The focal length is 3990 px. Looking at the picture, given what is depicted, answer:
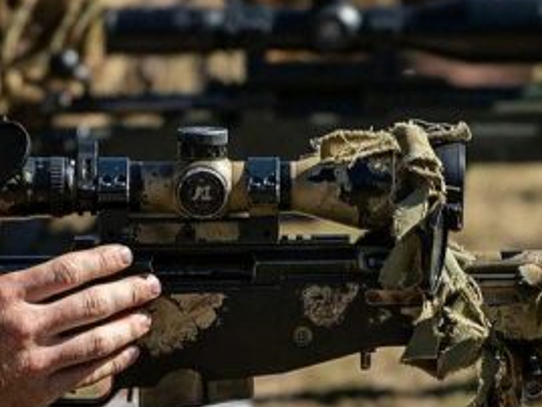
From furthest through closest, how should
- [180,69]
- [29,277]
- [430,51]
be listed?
[180,69] → [430,51] → [29,277]

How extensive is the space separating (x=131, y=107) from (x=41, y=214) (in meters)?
6.98

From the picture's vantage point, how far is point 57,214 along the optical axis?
837 centimetres

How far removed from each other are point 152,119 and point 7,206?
26.1 ft

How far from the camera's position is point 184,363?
27.5 ft

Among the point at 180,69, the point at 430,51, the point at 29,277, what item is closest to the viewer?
the point at 29,277

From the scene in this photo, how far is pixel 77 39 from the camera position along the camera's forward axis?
1689cm

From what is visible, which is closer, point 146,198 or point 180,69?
point 146,198

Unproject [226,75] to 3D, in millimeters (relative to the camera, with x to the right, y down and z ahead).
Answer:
(-249, -717, 22371)

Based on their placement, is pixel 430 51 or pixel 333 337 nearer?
pixel 333 337

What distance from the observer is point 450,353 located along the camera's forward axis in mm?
8259

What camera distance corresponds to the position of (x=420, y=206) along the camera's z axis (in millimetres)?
7964

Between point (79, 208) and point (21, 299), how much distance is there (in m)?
0.47

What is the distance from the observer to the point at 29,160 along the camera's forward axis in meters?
8.35

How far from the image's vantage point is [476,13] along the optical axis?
562 inches

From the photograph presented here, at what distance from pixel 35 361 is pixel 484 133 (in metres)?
7.38

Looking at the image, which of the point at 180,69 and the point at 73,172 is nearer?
the point at 73,172

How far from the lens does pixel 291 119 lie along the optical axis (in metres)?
15.0

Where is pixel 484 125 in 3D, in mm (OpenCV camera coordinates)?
(812, -295, 15174)

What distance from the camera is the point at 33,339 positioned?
7872 mm

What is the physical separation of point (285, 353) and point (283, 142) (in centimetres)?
621

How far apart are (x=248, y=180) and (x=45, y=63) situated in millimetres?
8220

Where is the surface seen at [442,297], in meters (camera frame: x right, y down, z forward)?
(0.35, 0.19, 8.20)
